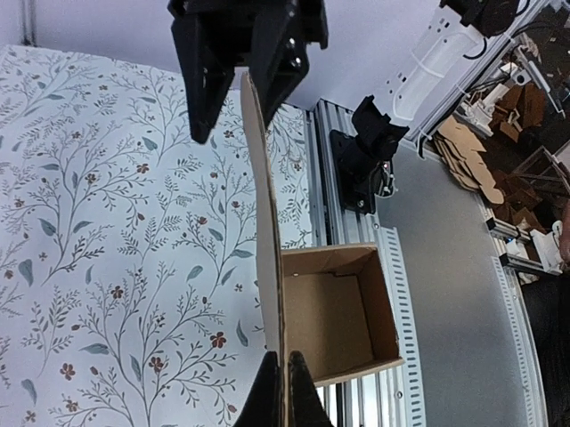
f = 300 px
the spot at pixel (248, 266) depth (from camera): 37.4 cm.
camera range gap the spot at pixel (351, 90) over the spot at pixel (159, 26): 16.2 cm.
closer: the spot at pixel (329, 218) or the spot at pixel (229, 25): The spot at pixel (229, 25).
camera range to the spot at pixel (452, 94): 63.2 cm.
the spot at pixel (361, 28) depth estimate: 53.8 cm.
